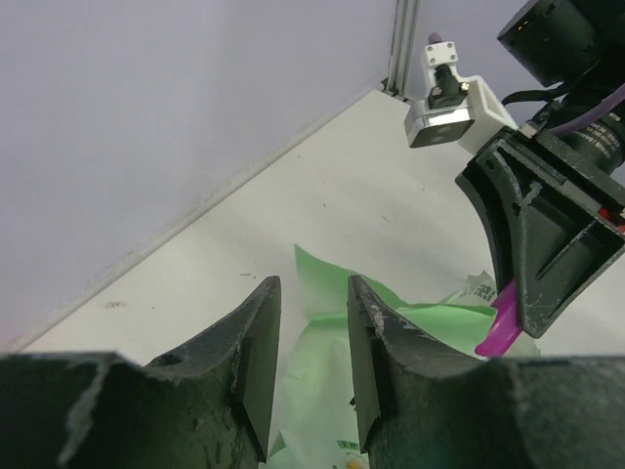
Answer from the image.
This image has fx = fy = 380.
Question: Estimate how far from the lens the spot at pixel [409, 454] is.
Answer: 2.4in

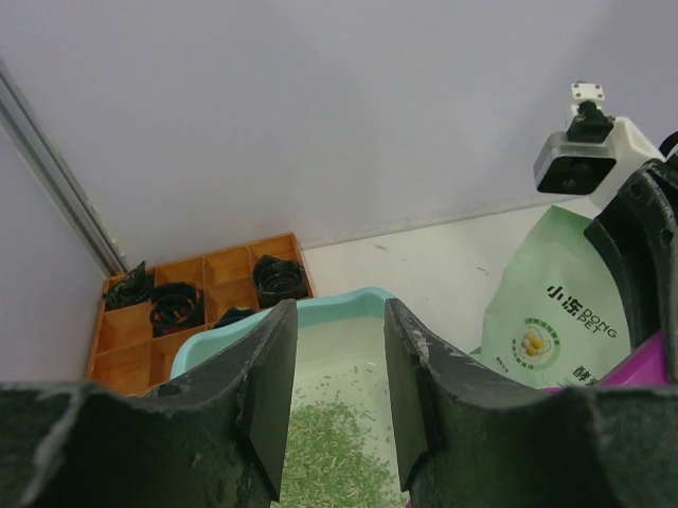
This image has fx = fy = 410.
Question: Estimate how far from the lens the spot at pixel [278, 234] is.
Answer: 31.0in

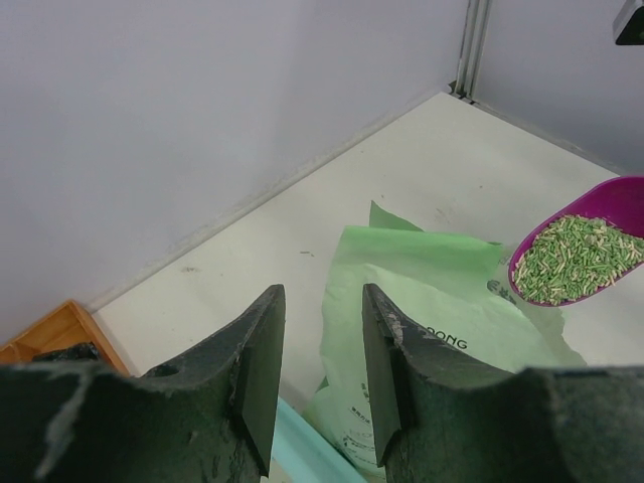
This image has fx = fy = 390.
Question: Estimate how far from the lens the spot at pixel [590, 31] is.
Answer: 25.3in

